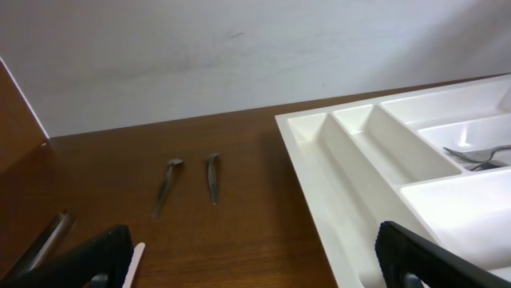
Along the line the hand is pointing, how far ahead of the fingertips does the fork at pixel (480,156) lie? [inches] Format: JSON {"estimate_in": 9.6}
Could you tell me how far to the left or right the fork at pixel (480,156) is from the fingers? [inches] Format: JSON Count right as positive. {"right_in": 12.3}
